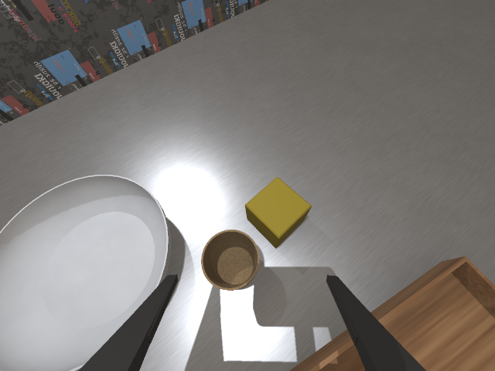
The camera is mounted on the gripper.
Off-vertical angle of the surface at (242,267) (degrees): 90
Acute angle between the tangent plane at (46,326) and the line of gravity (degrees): 56
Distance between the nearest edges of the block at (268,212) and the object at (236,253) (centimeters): 1.8
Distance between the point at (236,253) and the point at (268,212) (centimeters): 6.4
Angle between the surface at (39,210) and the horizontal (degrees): 71
